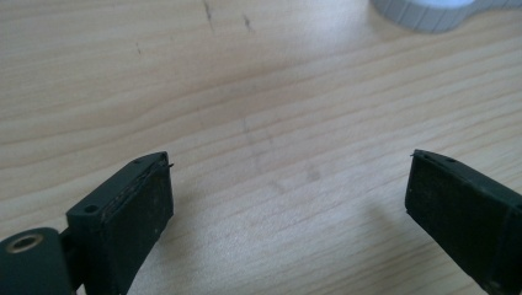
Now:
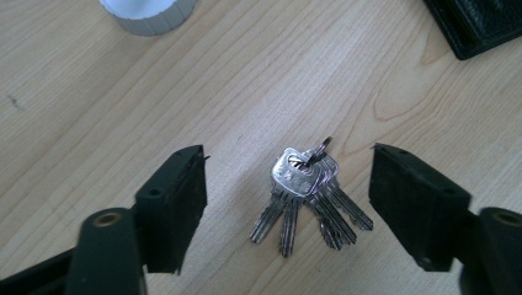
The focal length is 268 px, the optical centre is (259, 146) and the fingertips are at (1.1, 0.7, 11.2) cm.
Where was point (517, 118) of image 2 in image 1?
out of view
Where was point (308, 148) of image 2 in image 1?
out of view
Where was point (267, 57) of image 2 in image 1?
out of view
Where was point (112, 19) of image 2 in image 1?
[371, 2]
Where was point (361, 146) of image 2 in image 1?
out of view
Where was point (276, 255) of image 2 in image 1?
out of view
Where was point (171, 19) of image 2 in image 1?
[443, 21]
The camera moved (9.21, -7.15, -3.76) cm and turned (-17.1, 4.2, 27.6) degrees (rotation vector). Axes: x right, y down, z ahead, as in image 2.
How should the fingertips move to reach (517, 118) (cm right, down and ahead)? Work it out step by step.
In image 1: out of view, so can't triangulate
Depth ≈ 14.0 cm
Right of the camera = (x - centre x) * depth / focal length = (517 - 259) * 14.0 / 268 = 13.5 cm
Down from the camera = (y - centre y) * depth / focal length = (118 - 146) * 14.0 / 268 = -1.5 cm
From the fingertips = (right, down, depth) - fingertips = (13.5, -1.5, 14.0) - (1.1, 0.7, 11.2) = (12.4, -2.2, 2.8) cm
Would closing now pinch that exact spot? no
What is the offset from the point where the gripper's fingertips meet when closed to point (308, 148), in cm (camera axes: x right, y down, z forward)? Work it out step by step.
In image 1: out of view, so can't triangulate
Depth ≈ 14.6 cm
Right of the camera = (x - centre x) * depth / focal length = (308 - 259) * 14.6 / 268 = 2.7 cm
Down from the camera = (y - centre y) * depth / focal length = (148 - 146) * 14.6 / 268 = 0.1 cm
From the fingertips = (right, down, depth) - fingertips = (2.7, 0.1, 14.6) - (1.1, 0.7, 11.2) = (1.6, -0.6, 3.4) cm
Would closing now pinch that exact spot? no
